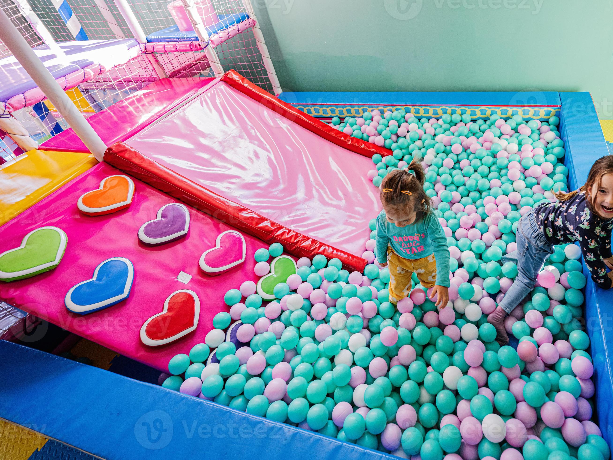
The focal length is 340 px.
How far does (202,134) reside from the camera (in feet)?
7.51

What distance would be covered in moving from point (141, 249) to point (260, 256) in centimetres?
61

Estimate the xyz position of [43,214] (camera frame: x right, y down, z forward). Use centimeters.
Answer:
(-126, -7, 163)

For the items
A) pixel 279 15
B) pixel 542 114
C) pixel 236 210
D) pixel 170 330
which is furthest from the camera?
pixel 279 15

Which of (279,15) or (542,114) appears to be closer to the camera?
(542,114)

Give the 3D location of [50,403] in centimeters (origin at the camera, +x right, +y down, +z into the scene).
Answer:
(-95, 64, 126)

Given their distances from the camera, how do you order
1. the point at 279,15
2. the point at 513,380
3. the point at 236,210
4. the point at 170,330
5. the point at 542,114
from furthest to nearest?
the point at 279,15 → the point at 542,114 → the point at 236,210 → the point at 170,330 → the point at 513,380

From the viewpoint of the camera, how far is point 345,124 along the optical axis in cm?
290

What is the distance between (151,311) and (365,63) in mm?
2490

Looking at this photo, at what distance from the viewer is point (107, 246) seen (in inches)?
65.3

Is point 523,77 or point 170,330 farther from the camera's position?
point 523,77

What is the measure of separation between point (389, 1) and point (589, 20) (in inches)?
50.4

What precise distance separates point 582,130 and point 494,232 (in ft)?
3.07

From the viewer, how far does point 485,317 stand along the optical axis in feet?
5.06

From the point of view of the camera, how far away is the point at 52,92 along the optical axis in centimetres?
165

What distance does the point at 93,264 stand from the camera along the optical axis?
1.59 m

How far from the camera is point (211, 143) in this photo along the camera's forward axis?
2.27 m

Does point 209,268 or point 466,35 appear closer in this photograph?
point 209,268

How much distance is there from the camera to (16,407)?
4.17ft

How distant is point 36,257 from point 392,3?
2.71 meters

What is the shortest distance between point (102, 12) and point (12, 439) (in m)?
3.30

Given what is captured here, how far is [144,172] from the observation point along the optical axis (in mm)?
1919

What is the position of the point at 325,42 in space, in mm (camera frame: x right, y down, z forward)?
(162, -1588, 2850)
